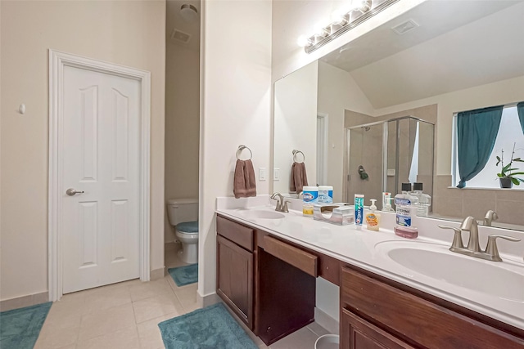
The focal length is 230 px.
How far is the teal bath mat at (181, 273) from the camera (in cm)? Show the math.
Edges: (168, 272), (198, 268)
Real size ≈ 31.3 cm
Size in pixels = √((198 - 168)² + (272 - 268)²) = 30 px
Depth = focal length · real size / size in pixels = 230 · 31.3 / 30 = 240.0 cm
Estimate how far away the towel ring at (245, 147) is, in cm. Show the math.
Edges: (235, 153), (252, 153)
Real size ≈ 14.4 cm
Size in pixels = 252 - 235 = 17 px
Depth = focal length · real size / size in pixels = 230 · 14.4 / 17 = 194.8 cm
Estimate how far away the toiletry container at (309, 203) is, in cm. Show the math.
Edges: (310, 186), (310, 216)
Real size ≈ 22.2 cm
Size in pixels = 216 - 186 = 30 px
Depth = focal length · real size / size in pixels = 230 · 22.2 / 30 = 170.2 cm
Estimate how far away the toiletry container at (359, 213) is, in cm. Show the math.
Edges: (359, 194), (359, 229)
Real size ≈ 20.0 cm
Size in pixels = 229 - 194 = 35 px
Depth = focal length · real size / size in pixels = 230 · 20.0 / 35 = 131.4 cm
